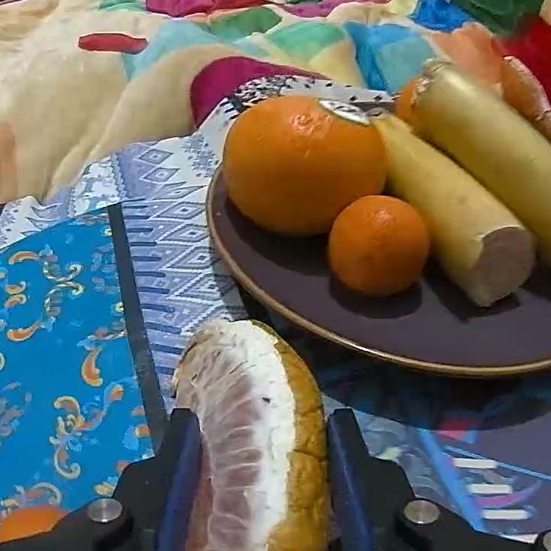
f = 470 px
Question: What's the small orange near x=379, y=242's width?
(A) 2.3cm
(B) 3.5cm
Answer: B

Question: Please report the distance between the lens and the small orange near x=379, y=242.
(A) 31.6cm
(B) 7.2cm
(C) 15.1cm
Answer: C

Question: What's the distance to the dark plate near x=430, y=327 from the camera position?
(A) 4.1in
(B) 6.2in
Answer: B

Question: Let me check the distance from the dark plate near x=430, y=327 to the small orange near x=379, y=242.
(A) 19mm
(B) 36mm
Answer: B

